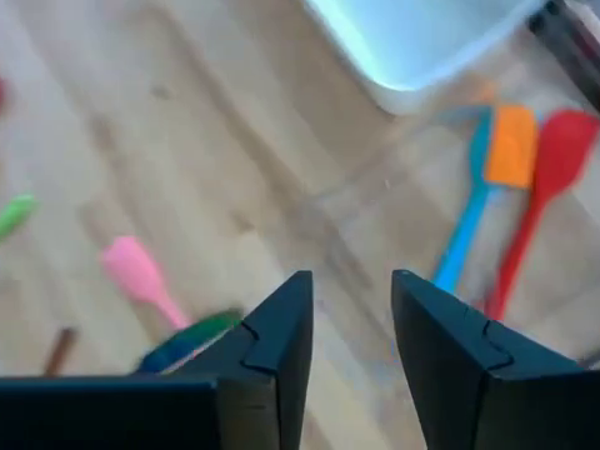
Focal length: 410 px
Straight-line range from the fingertips to the red spoon located at x=555, y=160: 254 millimeters.
Relative to where the jaws point in the wrist view, the orange spatula located at x=511, y=145 is 3 millimeters up.
The lateral move that lines the hand up with the blue-handled utensil located at x=468, y=238 is 99 millimeters to the right.
Measured sideways from the fingers, the position of the orange spatula located at x=511, y=145 is 130 millimeters to the right.
The forward distance from the fingertips along the tool axis to the orange spatula located at x=511, y=145 is 206 millimeters.
